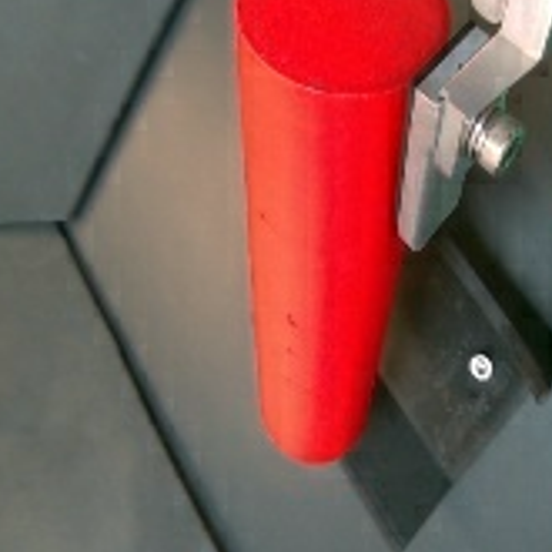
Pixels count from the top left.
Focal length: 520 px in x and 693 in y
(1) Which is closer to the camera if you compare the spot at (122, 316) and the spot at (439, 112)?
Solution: the spot at (439, 112)
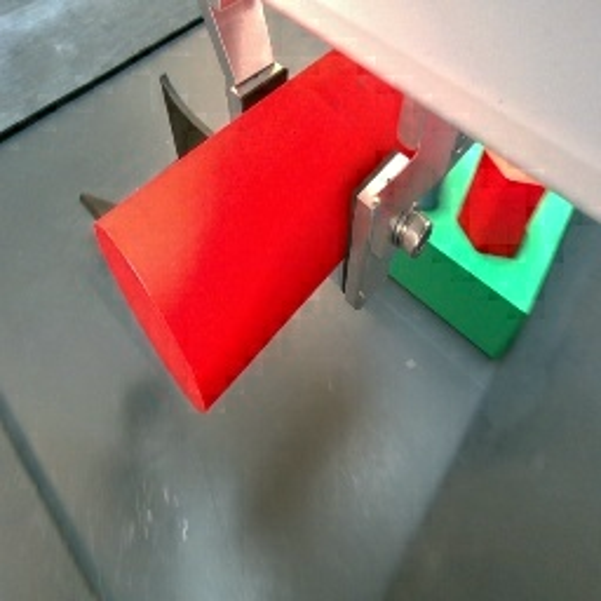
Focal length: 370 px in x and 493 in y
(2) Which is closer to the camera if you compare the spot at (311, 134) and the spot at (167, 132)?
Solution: the spot at (311, 134)
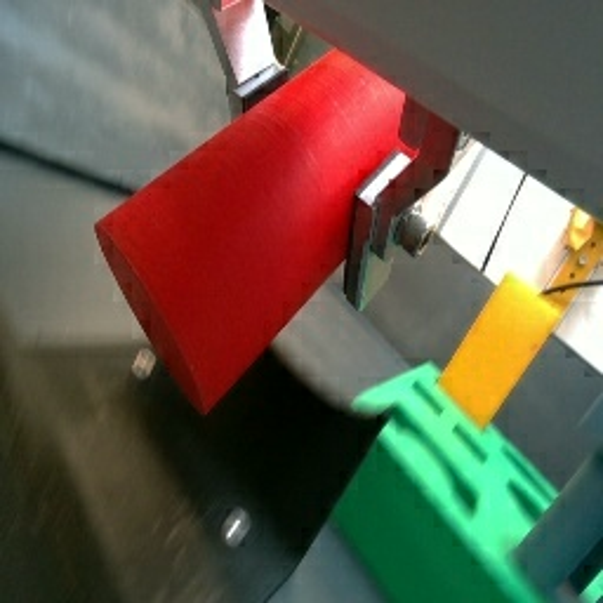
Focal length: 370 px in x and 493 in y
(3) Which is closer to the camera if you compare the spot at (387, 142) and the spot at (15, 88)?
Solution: the spot at (387, 142)
